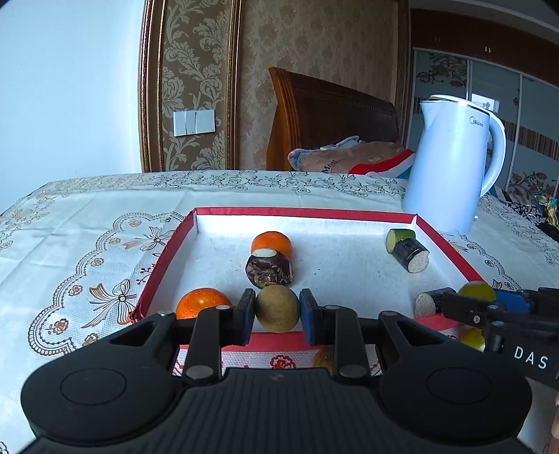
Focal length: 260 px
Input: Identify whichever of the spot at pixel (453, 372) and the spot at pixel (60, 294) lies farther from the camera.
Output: the spot at pixel (60, 294)
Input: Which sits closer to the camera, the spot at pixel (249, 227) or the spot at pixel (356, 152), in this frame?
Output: the spot at pixel (249, 227)
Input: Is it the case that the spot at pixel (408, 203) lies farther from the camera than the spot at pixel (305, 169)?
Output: no
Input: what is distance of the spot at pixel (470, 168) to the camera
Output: around 340 mm
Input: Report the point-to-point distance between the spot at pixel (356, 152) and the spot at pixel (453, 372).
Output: around 1410 mm
